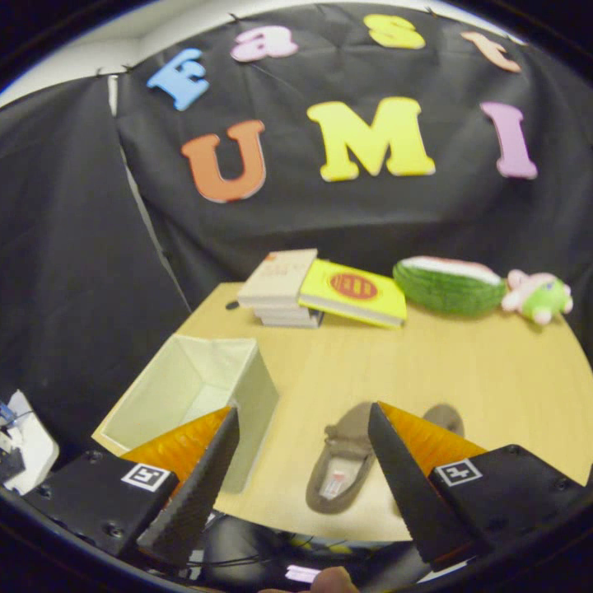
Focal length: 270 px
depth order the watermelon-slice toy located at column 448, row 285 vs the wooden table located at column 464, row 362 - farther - The watermelon-slice toy.
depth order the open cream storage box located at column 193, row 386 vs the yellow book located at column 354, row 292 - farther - The yellow book.
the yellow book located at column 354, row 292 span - 25.9 centimetres.
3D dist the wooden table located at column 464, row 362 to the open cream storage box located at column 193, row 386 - 56.2 centimetres.
